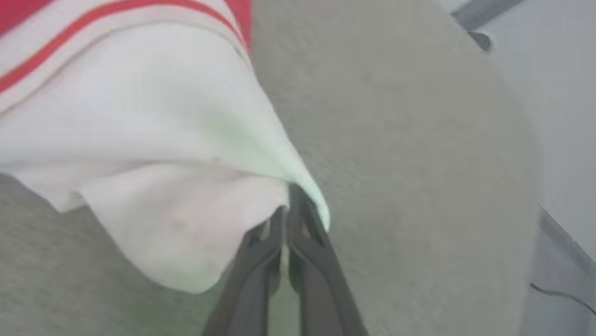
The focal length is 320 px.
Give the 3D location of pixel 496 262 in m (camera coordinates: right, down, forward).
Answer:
(0.154, 0.073, 0.268)

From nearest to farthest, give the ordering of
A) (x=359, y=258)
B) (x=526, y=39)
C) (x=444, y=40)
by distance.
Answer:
(x=359, y=258) < (x=444, y=40) < (x=526, y=39)

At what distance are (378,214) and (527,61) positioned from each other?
1.582 ft

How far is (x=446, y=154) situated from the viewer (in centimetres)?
25.6

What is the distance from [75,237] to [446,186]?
236 millimetres

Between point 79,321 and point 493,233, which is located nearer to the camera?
point 79,321

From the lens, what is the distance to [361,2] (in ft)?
0.787

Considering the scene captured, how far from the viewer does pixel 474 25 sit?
493mm

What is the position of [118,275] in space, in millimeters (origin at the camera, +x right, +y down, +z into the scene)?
(-78, 47, 140)

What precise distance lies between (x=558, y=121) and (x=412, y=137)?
20.64 inches

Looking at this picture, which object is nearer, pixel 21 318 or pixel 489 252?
pixel 21 318

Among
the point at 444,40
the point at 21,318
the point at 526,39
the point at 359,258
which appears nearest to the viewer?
the point at 21,318

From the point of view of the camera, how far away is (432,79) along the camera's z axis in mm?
264

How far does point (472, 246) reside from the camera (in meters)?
0.256

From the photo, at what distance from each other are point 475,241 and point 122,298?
0.241 meters

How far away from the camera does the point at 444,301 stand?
0.769 ft

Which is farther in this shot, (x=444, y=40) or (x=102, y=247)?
(x=444, y=40)

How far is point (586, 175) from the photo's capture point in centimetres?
67.8

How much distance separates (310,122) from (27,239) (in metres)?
0.149

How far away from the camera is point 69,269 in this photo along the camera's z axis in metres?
0.132

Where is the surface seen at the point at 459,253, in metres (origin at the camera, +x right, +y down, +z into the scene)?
(0.116, 0.061, 0.247)

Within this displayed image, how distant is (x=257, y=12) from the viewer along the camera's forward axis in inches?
7.51

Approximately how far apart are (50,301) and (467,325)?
25.4 cm
